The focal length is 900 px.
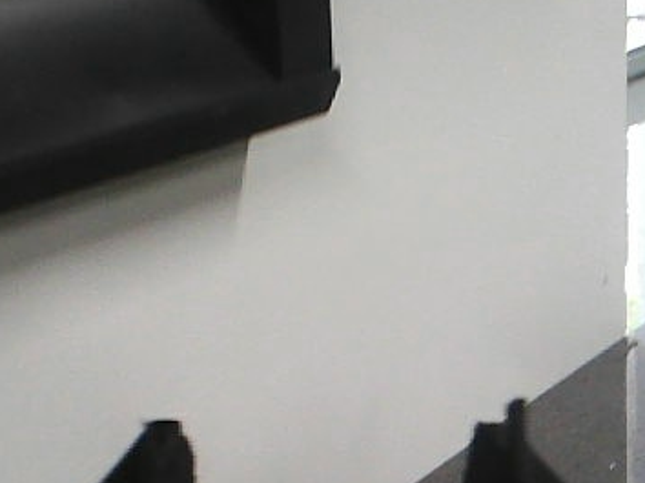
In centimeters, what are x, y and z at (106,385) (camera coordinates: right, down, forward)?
(-10.8, 7.2, 45.2)

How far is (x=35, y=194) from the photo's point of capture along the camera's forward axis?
13.57 inches

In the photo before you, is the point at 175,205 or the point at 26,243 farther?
the point at 175,205

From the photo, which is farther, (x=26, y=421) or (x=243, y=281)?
(x=243, y=281)

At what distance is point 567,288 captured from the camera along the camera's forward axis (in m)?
0.739

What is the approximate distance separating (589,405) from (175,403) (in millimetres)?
383

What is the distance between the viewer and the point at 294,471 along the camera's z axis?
56.5cm

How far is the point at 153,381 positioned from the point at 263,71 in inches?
6.87

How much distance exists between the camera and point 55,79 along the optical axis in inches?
14.14

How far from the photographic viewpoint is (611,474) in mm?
645

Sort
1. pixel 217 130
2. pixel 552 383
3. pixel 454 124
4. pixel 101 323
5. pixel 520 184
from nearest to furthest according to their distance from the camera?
pixel 217 130, pixel 101 323, pixel 454 124, pixel 520 184, pixel 552 383

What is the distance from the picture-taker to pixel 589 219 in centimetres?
74.0

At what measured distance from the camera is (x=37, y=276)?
41.9cm

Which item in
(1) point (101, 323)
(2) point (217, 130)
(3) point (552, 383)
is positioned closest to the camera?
(2) point (217, 130)

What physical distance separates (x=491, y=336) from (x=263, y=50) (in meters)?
0.349

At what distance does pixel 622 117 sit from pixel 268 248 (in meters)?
0.374

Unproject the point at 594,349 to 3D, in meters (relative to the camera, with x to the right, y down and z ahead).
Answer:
(0.239, 0.094, 0.790)

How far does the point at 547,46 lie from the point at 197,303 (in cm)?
33.5

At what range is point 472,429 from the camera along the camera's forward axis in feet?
2.257

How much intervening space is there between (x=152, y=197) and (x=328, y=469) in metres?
0.234

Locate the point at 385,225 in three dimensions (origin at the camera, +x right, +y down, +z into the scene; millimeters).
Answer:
(41, -11, 577)

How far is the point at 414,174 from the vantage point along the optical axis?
58.5 centimetres

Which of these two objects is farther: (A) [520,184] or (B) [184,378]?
(A) [520,184]
